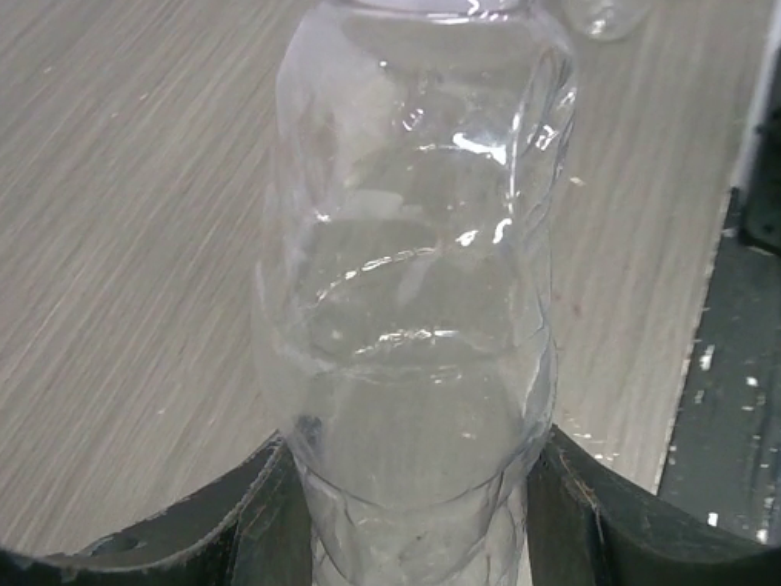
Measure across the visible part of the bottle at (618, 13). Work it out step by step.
Real size ≈ 6.5 cm
Endpoints: (564, 13), (648, 13)
Size in the image = 648 - 564 = 84 px
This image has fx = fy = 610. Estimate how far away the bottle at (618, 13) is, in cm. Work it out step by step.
Distance from the camera = focal length * real size / size in the image = 610 * 6.5 / 84 = 47.2 cm
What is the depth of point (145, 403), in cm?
30.4
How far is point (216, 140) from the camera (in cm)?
37.1
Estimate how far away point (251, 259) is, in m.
0.34
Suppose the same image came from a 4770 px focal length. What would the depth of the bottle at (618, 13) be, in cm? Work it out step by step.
Distance from the camera = focal length * real size / size in the image = 4770 * 6.5 / 84 = 369.1 cm
